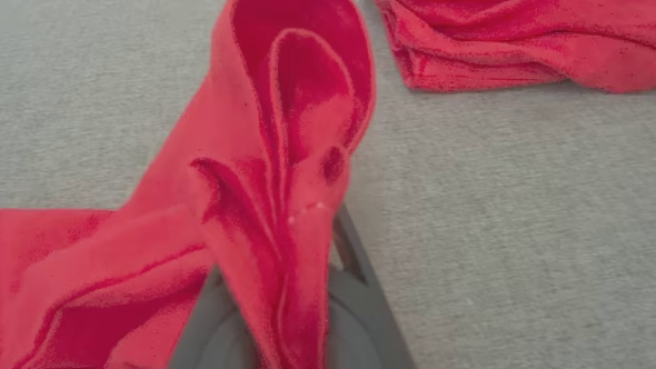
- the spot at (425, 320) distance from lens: 16.7 centimeters
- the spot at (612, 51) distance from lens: 22.0 centimeters
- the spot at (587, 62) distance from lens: 22.1 centimeters
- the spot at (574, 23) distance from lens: 22.2 centimeters
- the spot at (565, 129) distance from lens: 21.7 centimeters
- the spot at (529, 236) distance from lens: 18.5 centimeters
